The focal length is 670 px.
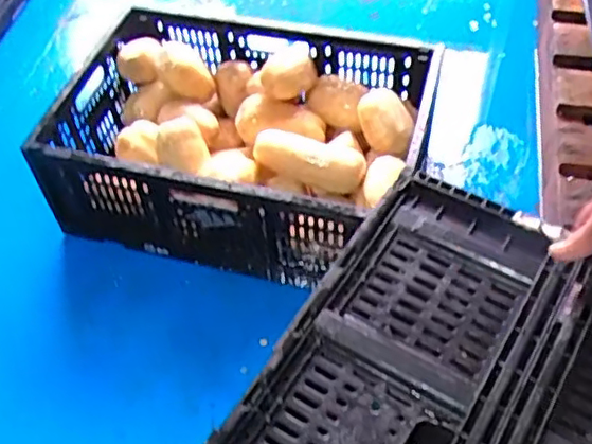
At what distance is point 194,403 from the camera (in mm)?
1033

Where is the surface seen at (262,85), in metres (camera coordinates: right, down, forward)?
(-0.065, -0.261, 1.279)

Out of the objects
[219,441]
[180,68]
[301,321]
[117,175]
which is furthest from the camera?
[180,68]

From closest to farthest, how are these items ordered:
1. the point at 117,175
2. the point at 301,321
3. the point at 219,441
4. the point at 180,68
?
the point at 219,441
the point at 301,321
the point at 117,175
the point at 180,68

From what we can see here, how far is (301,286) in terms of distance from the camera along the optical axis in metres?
1.195

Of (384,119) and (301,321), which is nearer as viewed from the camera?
(301,321)

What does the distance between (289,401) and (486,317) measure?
200mm

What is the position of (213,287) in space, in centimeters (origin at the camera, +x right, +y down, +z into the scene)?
(-14.8, 11.8, 120.7)

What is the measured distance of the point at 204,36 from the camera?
140.8cm

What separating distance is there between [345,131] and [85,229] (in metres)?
0.511

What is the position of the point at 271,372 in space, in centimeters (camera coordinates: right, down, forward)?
(-2.2, 13.3, 59.7)

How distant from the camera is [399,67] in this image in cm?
126.3

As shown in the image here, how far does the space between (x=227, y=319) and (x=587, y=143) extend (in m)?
0.691

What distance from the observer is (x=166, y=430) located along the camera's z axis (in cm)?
99.1

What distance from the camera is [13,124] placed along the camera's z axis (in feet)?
5.158

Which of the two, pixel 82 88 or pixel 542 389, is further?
pixel 82 88

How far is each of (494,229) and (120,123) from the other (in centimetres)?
97.3

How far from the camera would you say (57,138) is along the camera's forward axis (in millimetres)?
1190

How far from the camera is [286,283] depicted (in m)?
1.186

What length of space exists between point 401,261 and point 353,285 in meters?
0.058

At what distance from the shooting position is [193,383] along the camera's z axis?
1060 millimetres

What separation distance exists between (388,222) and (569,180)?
557mm

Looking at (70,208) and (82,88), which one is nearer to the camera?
(70,208)
